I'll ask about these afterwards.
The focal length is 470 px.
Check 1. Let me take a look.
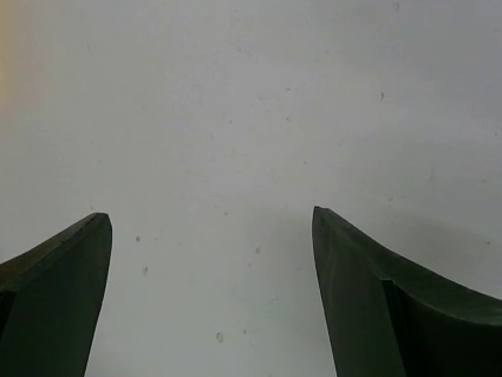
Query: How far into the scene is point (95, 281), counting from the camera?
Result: 5.1in
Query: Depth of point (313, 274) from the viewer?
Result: 11.2in
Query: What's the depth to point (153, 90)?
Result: 13.7in
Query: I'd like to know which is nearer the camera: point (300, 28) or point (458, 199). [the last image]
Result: point (458, 199)
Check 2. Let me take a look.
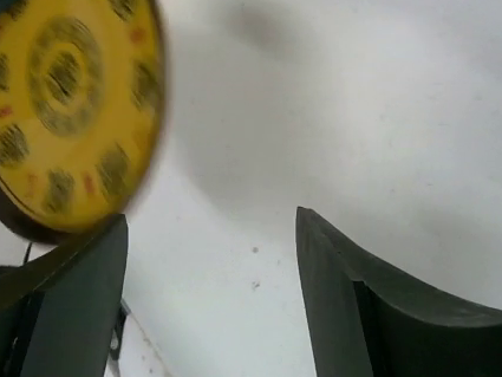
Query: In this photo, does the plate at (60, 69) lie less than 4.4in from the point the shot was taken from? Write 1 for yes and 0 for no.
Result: 0
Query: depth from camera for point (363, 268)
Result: 3.8in
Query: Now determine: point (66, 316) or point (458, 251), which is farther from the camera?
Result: point (458, 251)
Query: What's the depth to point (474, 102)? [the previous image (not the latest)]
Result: 8.4in
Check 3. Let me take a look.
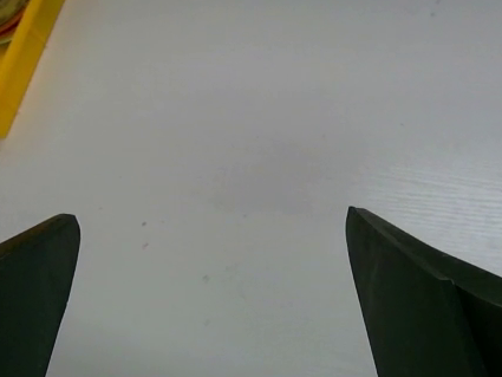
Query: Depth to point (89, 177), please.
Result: 24.2in
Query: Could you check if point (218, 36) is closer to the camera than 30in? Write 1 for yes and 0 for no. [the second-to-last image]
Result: 1
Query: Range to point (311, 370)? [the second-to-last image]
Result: 12.3in
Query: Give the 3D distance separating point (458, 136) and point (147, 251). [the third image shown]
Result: 14.6in
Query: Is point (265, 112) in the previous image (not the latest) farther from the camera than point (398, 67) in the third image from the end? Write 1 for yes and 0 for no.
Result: 1
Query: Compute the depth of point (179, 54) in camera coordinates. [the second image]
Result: 14.9in
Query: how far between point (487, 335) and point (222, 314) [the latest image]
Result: 17.9in
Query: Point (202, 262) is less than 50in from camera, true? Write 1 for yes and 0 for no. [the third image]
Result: 1
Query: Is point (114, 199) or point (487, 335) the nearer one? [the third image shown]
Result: point (487, 335)
